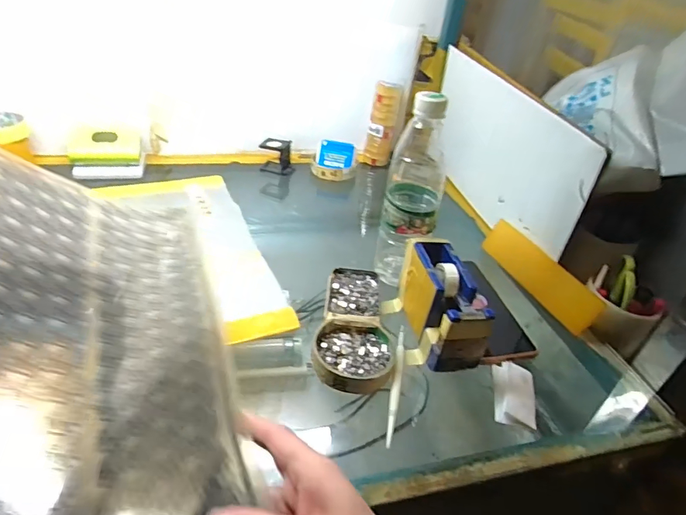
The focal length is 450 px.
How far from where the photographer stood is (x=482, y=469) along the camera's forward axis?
14.92 inches

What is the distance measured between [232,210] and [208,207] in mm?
36

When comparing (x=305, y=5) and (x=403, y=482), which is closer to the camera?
(x=403, y=482)

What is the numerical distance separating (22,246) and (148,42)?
0.512 meters

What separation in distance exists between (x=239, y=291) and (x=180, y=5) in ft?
1.913

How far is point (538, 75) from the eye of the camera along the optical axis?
83.6 cm

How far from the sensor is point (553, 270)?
56.0cm

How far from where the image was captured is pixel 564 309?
540mm

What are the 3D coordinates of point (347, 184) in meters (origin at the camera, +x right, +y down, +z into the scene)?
(0.009, -0.136, 0.830)

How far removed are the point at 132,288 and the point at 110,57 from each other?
0.523 meters

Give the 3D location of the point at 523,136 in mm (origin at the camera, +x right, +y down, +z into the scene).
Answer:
(257, -172, 635)

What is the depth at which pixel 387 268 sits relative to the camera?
575 millimetres

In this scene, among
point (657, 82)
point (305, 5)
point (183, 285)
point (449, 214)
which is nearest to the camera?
point (183, 285)

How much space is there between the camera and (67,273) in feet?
1.529

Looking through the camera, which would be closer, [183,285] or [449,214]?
[183,285]

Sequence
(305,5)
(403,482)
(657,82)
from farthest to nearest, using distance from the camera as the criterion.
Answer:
1. (305,5)
2. (657,82)
3. (403,482)

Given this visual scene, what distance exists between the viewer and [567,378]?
0.595 meters

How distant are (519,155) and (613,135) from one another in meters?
0.123

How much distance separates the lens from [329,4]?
2.718 ft

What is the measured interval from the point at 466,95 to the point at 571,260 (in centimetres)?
34.4

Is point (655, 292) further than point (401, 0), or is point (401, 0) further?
point (401, 0)

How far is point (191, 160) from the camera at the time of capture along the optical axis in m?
0.800

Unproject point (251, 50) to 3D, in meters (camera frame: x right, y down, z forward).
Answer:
(-0.173, -0.393, 0.847)
